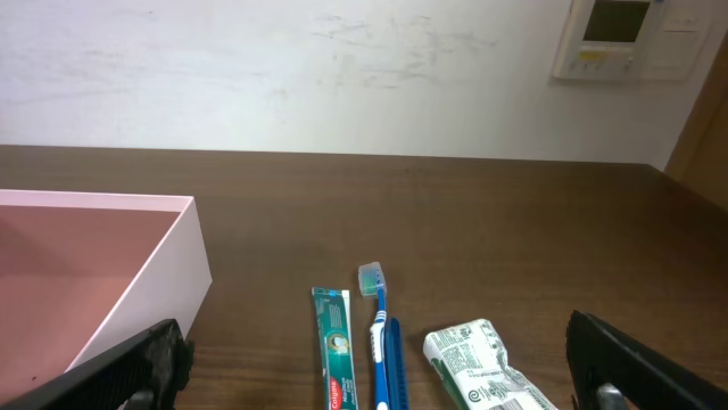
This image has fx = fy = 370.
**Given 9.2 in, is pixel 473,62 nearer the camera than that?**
No.

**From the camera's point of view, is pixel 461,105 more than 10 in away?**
Yes.

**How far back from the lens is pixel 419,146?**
24.6 in.

